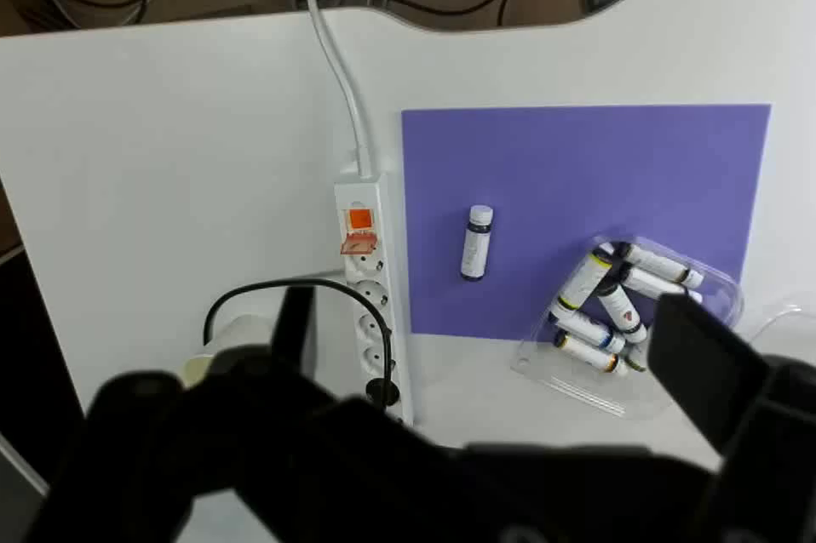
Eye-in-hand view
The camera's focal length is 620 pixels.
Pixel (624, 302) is 3 cm above the table.
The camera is 60 cm above the table.
